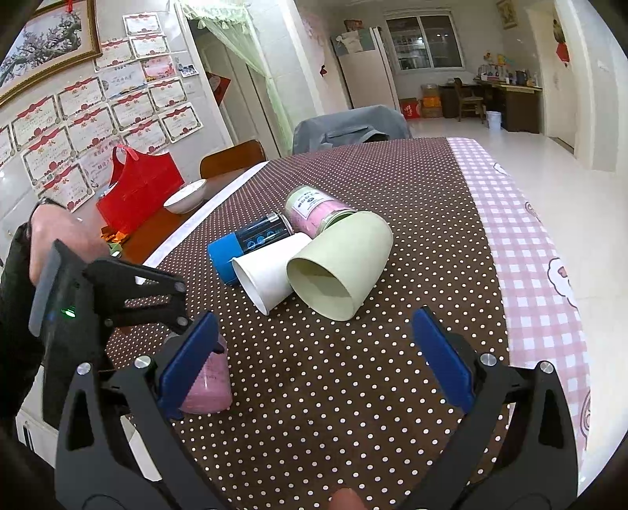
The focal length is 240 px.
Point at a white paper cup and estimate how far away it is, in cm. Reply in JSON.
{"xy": [260, 270], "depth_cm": 23.1}
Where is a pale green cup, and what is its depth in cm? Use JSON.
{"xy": [334, 273], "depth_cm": 18.4}
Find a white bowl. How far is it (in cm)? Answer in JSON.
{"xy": [188, 197], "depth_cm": 64.7}
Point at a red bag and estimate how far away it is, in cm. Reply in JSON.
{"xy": [147, 179], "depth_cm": 82.1}
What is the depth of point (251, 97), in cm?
204.7
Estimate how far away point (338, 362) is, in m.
0.191
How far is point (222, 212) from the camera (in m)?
0.561
